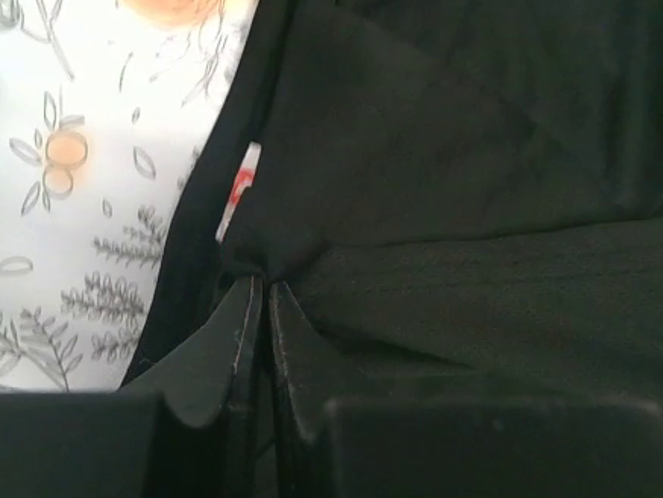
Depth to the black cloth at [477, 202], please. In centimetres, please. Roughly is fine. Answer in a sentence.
From the lens, the black cloth at [477, 202] is about 18 centimetres away.

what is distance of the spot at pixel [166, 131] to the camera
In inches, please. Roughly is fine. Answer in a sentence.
The z-distance from the camera to the spot at pixel [166, 131] is 7 inches.

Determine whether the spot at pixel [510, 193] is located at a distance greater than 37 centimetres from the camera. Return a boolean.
False

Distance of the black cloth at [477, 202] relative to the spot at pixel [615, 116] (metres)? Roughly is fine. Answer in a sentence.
Taking depth into account, the spot at pixel [615, 116] and the black cloth at [477, 202] are 0.05 metres apart.

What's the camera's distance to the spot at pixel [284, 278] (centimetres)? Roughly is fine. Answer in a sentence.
The distance from the camera to the spot at pixel [284, 278] is 17 centimetres.

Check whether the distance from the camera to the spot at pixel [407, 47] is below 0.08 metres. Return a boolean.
False

